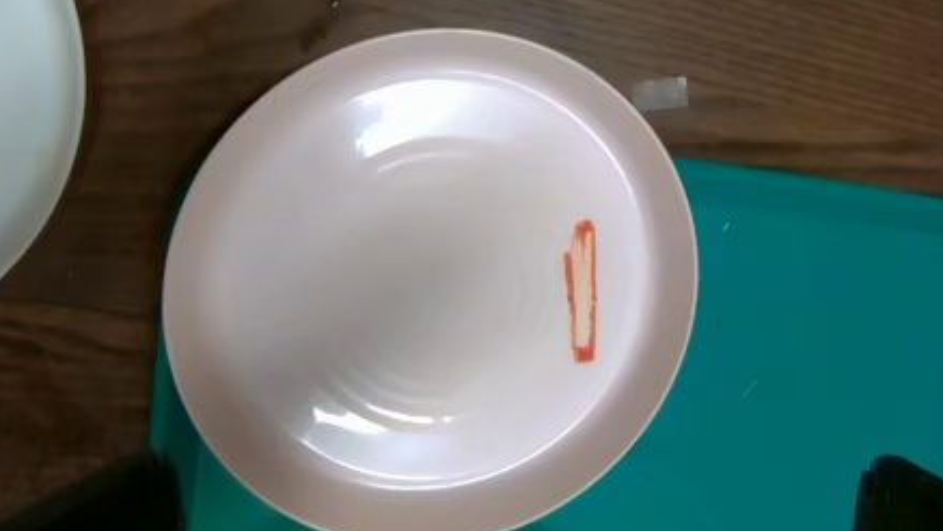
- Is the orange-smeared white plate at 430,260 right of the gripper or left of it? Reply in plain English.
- Measured against the claw, the orange-smeared white plate at 430,260 lies left.
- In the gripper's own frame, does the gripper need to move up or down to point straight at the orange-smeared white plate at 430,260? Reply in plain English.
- In gripper coordinates, the vertical direction toward the orange-smeared white plate at 430,260 is down.
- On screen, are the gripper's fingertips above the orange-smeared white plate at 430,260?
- No.
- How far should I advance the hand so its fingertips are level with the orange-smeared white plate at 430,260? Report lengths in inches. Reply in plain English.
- The fingertips would come level with the orange-smeared white plate at 430,260 after a forward move of 6.3 in.
